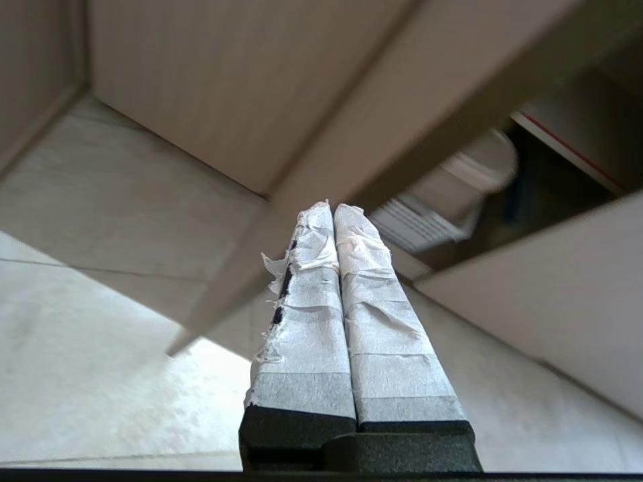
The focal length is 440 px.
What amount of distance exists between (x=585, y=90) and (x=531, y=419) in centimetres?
81.0

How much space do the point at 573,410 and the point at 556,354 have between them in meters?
0.26

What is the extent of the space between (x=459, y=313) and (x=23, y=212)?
1.00 meters

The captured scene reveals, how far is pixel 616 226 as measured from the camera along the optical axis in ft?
2.29

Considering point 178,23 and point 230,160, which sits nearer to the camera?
point 178,23

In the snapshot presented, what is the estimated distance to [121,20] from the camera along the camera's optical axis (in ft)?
2.30

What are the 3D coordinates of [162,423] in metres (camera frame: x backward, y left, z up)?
(-0.789, 0.298, -0.341)

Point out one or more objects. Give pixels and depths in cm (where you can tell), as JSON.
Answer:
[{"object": "floor tiles", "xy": [34, 348], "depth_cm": 73.7}, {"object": "open door", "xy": [376, 147]}]

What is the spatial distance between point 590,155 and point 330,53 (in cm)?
48.5

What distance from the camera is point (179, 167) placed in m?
0.97

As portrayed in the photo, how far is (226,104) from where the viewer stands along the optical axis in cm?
78.7

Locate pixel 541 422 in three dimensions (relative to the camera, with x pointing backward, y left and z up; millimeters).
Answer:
(-1163, -574, -477)

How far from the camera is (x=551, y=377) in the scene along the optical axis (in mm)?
1232

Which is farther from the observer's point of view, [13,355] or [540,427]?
[540,427]

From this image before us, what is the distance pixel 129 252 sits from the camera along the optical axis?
86.4cm

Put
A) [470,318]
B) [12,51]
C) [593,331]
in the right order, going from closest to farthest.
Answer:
[12,51]
[593,331]
[470,318]

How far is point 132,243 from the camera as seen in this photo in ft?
2.86

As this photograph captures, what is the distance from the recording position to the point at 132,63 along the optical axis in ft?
2.56
